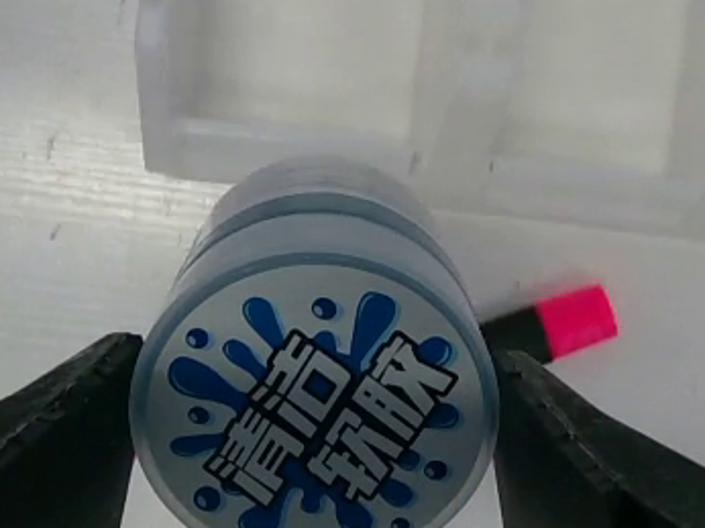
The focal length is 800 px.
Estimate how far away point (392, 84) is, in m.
0.353
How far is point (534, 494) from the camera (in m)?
0.111
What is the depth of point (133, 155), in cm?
34.5
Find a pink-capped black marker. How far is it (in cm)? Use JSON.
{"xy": [563, 325], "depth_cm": 35.2}
